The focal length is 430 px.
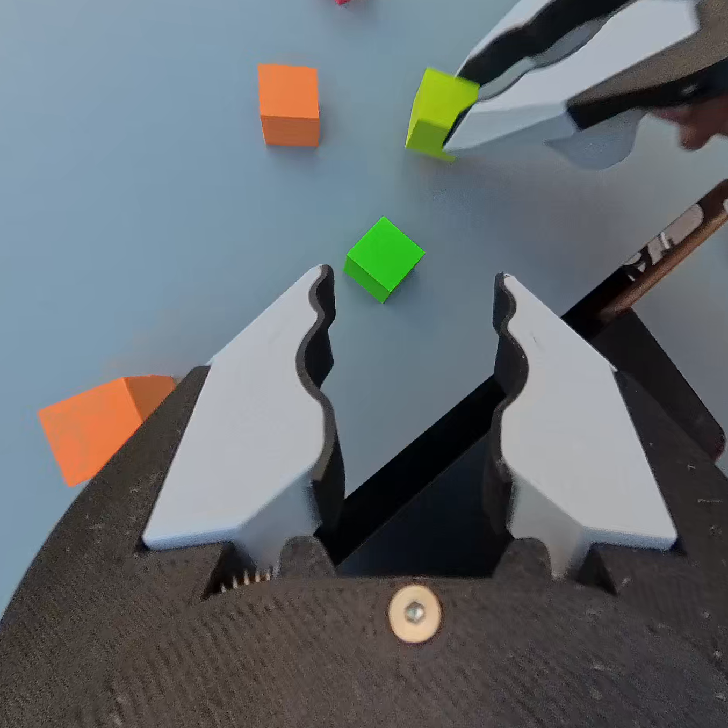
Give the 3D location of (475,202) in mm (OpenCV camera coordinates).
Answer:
(61, -88, 219)

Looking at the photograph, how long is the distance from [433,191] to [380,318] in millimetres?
74

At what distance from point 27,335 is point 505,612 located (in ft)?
0.713

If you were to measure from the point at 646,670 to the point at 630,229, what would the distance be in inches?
9.65

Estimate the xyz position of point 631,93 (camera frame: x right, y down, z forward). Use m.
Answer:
(0.082, -0.084, 0.115)

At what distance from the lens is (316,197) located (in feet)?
0.697

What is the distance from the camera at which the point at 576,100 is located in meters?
0.128

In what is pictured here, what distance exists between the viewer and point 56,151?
0.668 ft

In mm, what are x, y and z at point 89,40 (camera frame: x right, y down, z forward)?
(-126, -153, 207)

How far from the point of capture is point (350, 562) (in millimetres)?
205

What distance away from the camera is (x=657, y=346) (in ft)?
0.731

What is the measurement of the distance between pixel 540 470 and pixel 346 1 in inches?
10.35

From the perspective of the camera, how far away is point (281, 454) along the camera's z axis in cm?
7.8

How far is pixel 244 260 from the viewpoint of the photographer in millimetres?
208

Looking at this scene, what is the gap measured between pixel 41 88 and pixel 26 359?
0.121 metres

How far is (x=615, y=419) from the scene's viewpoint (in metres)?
0.076

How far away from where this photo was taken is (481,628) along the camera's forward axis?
5.1 cm

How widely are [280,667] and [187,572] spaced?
0.067 feet
